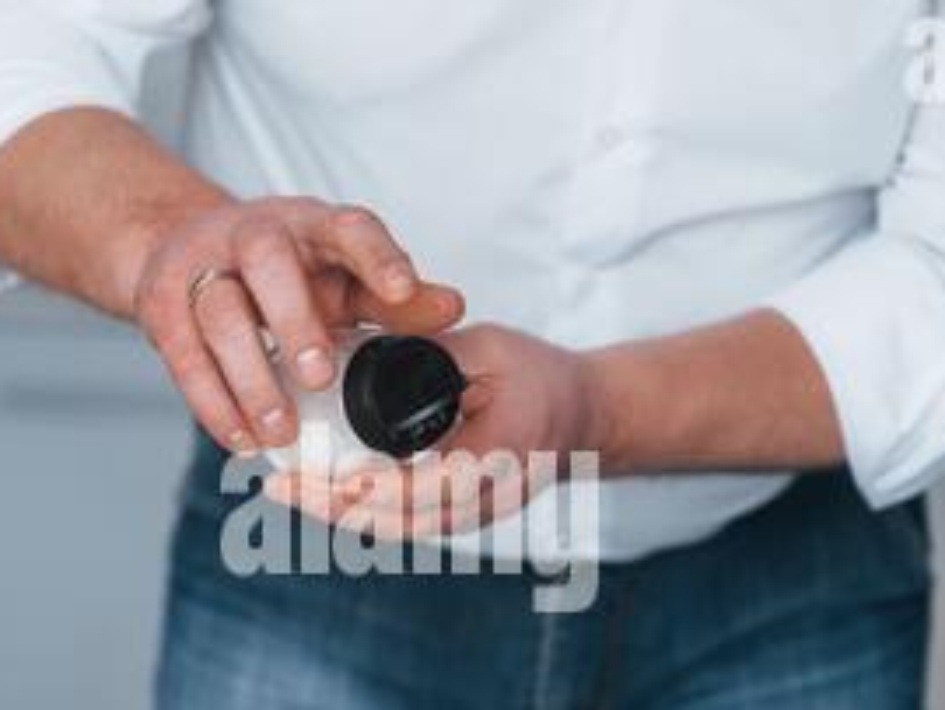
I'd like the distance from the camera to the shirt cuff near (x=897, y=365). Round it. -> Close to 2.2 m.
